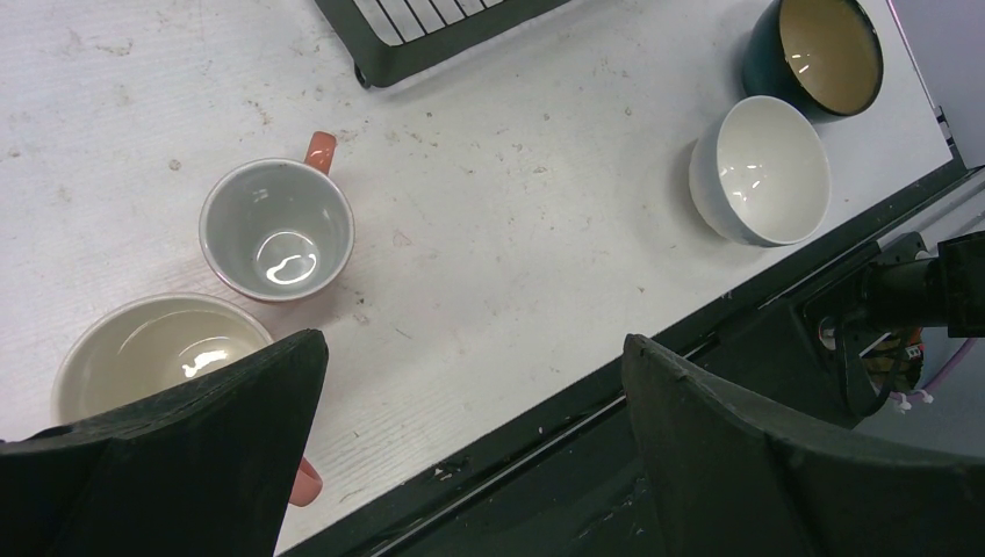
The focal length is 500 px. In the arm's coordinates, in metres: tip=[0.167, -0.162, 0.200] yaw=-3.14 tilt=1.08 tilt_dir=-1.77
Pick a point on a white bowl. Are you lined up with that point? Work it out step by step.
White bowl: pixel (761, 171)
Spot straight below the gripper: (379, 353)
Error right in the picture ≈ 0.308 m
Error up in the picture ≈ 0.159 m
Picture right, in the arm's axes = (cos(yaw), sin(yaw)) = (cos(-3.14), sin(-3.14)) = (-1.000, -0.002)
Picture up, in the arm's axes = (-sin(yaw), cos(yaw)) = (0.002, -1.000)
Move = error right × picture right + error up × picture up = 0.308 × (-1.000, -0.002) + 0.159 × (0.002, -1.000) = (-0.308, -0.160) m
Goal = tip + move = (0.167, -0.162) + (-0.308, -0.160) = (-0.141, -0.322) m
Distance to move = √((-0.308)² + (-0.160)²) = 0.347 m
Lined up (within 0.02 m)? 0.347 ≥ 0.02, so no
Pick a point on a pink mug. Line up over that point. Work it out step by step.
Pink mug: pixel (277, 230)
Spot straight below the gripper: (379, 353)
Error right in the picture ≈ -0.068 m
Error up in the picture ≈ 0.074 m
Picture right, in the arm's axes = (cos(yaw), sin(yaw)) = (cos(-3.14), sin(-3.14)) = (-1.000, -0.002)
Picture up, in the arm's axes = (-sin(yaw), cos(yaw)) = (0.002, -1.000)
Move = error right × picture right + error up × picture up = -0.068 × (-1.000, -0.002) + 0.074 × (0.002, -1.000) = (0.068, -0.074) m
Goal = tip + move = (0.167, -0.162) + (0.068, -0.074) = (0.235, -0.236) m
Distance to move = √(0.068² + (-0.074)²) = 0.100 m
Lined up to begin with (within 0.02 m)? 0.100 ≥ 0.02, so no
